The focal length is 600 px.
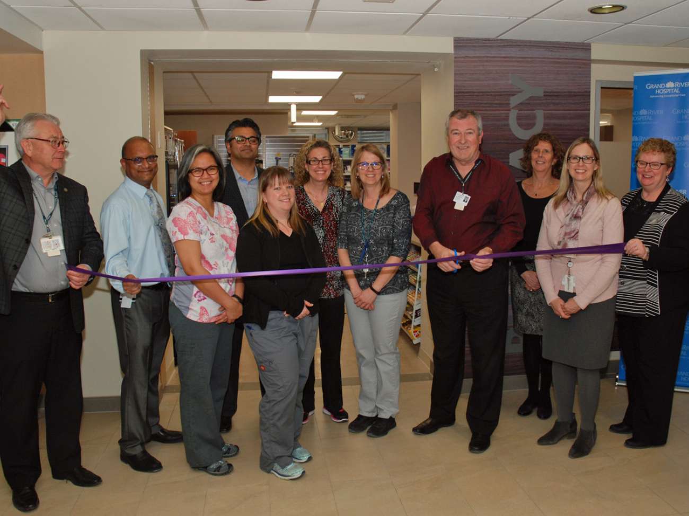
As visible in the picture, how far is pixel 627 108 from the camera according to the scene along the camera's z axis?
9648 mm

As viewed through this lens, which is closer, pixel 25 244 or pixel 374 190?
pixel 25 244

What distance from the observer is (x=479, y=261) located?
3270mm

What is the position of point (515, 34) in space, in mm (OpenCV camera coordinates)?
(1236, -1616, 4340)

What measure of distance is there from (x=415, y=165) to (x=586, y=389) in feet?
22.3

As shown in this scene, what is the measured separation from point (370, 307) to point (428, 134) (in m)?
2.12

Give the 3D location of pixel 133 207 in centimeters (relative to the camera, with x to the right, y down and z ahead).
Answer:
(-109, -26, 313)

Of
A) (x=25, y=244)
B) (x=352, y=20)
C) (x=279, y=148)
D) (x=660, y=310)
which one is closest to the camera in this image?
(x=25, y=244)

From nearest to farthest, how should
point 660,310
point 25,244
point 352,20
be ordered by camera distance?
1. point 25,244
2. point 660,310
3. point 352,20

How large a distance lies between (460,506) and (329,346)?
1.26m

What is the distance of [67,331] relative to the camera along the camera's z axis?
3.02 m

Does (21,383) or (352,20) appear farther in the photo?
(352,20)

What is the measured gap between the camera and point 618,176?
5020 millimetres

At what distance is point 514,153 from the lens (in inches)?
178

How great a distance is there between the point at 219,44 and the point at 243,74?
253 centimetres

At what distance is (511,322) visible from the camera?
15.0 feet

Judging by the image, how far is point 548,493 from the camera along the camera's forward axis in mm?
2977

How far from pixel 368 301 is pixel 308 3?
178 centimetres

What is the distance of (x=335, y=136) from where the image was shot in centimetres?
1423

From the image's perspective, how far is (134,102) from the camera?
411 centimetres

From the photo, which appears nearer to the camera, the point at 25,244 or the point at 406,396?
the point at 25,244

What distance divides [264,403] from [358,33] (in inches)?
106

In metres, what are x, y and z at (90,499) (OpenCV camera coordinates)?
(-1.26, 1.20, 2.99)
